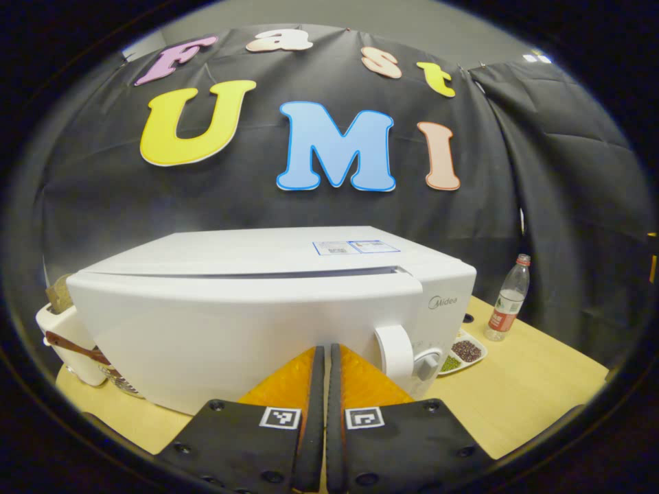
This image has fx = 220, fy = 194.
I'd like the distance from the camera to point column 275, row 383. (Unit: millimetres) Around 92 millimetres.
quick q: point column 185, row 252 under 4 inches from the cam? Nope.
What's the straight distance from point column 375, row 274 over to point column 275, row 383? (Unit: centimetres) Around 11.8 centimetres.
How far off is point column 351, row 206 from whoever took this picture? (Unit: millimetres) Around 613 millimetres.
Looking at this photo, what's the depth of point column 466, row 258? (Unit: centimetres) Around 71.6 centimetres.
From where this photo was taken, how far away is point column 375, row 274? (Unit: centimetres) Around 17.1 centimetres.
